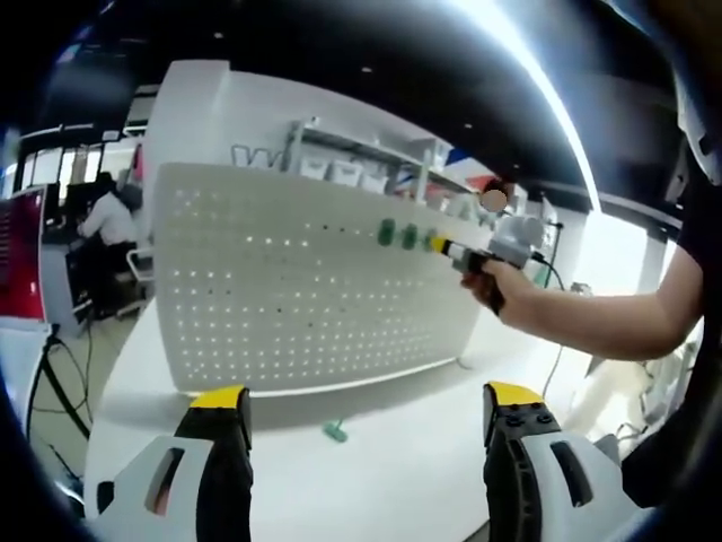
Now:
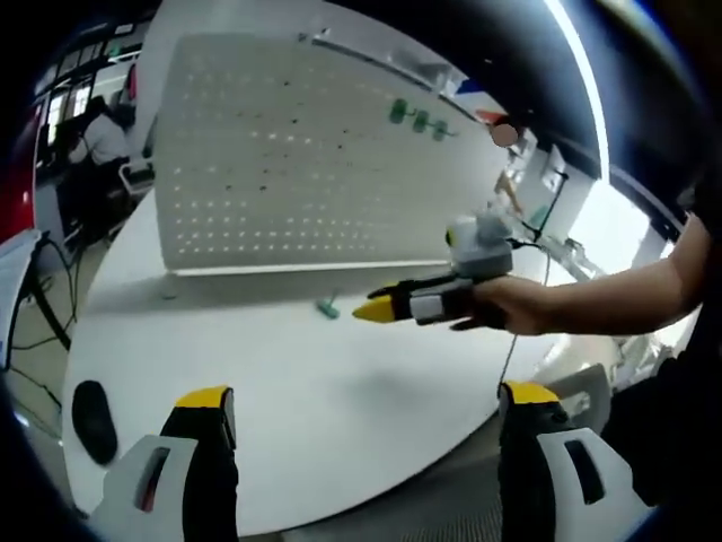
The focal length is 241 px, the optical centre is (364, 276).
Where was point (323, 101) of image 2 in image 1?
[314, 223]
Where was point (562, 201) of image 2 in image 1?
[560, 249]
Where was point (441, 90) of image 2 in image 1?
[430, 166]
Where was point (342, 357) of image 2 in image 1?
[353, 470]
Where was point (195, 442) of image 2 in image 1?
on the gripper
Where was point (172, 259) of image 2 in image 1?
[180, 377]
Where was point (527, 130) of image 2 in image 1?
[516, 186]
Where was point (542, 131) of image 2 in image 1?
[530, 183]
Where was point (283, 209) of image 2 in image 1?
[286, 332]
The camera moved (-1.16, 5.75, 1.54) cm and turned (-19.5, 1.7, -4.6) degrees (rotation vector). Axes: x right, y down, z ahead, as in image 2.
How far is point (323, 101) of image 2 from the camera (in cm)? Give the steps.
Match in image 1: (314, 223)
Lens distortion: too large to triangulate
Depth by eye ~ 26.1 cm
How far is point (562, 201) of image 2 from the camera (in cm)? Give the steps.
Match in image 1: (560, 249)
Lens distortion: too large to triangulate
Depth by eye ~ 365.6 cm
